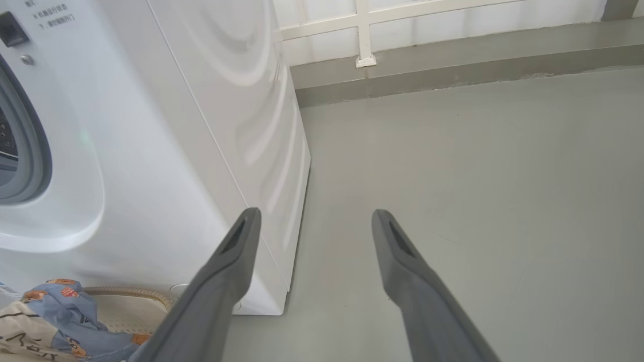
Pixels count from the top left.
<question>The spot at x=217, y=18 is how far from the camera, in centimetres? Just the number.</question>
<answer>28.7</answer>
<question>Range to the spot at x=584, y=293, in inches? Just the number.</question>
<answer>16.0</answer>
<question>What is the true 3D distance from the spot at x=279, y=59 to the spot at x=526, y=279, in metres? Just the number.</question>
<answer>0.537</answer>
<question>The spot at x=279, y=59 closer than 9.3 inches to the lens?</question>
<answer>No.</answer>
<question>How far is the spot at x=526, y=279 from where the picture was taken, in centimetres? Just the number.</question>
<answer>43.6</answer>
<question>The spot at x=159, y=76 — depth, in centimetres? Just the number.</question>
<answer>20.2</answer>
